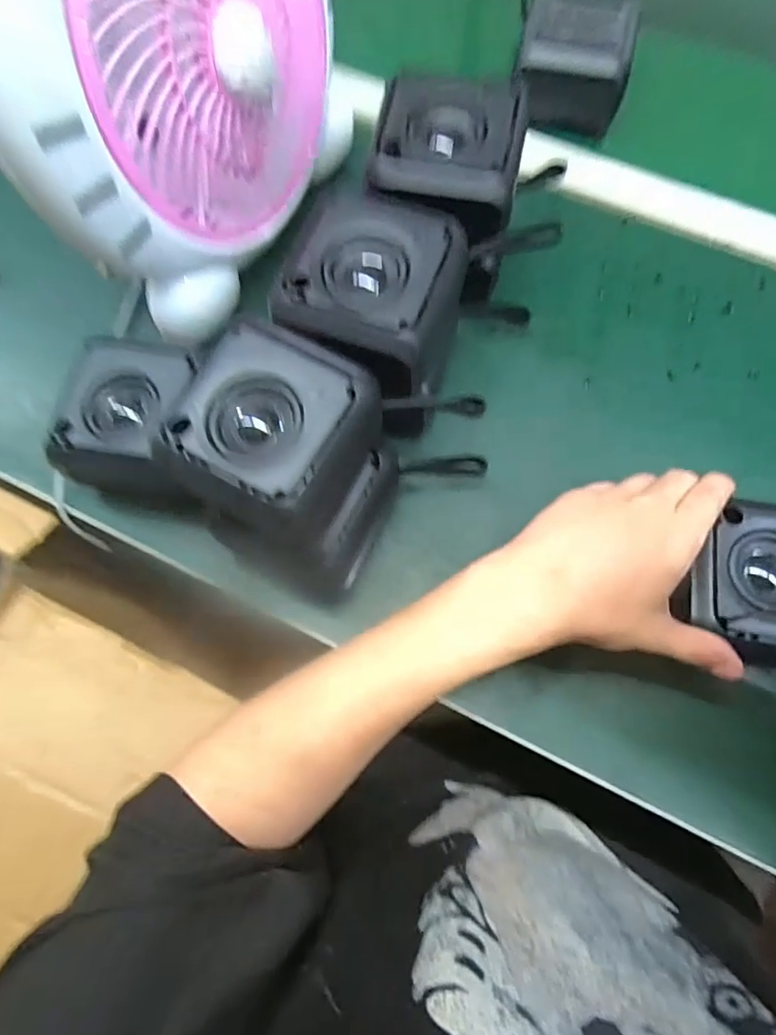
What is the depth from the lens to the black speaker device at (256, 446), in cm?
28.1
